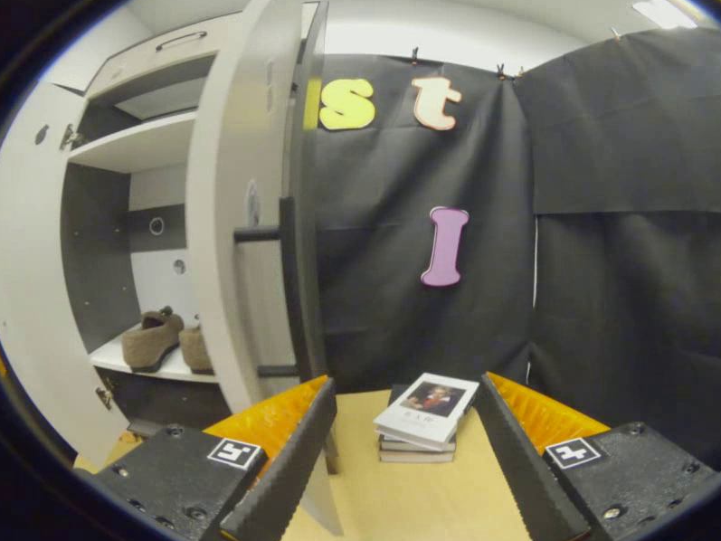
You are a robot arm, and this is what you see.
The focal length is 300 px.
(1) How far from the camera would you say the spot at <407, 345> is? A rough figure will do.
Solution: 99 cm
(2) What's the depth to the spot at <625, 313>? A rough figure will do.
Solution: 58 cm
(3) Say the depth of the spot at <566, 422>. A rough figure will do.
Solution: 7 cm
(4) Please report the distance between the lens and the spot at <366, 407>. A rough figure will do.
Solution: 80 cm
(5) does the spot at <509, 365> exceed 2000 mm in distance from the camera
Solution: no
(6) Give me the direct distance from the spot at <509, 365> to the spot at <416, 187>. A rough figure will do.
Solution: 92 cm
